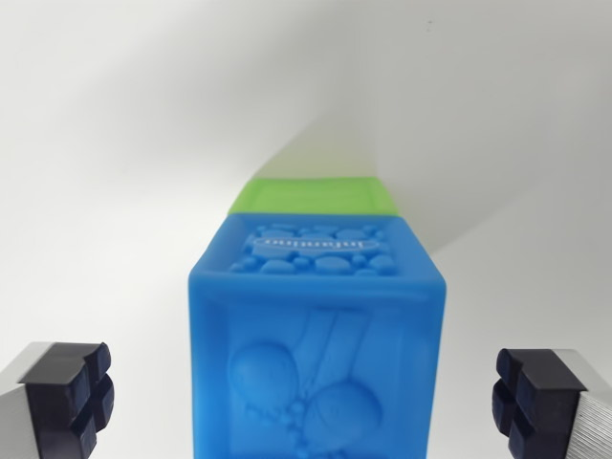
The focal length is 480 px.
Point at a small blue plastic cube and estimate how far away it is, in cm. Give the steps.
Pixel: (317, 310)
Edges: (191, 336), (439, 336)
Apparent span = 439 - 191 = 248 px
Real span ≈ 5.2 cm
Depth = focal length × real span / apparent span = 480 × 5.2 / 248 = 10.1 cm
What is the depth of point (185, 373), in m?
0.228
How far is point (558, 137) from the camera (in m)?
0.195
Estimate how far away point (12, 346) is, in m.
0.225
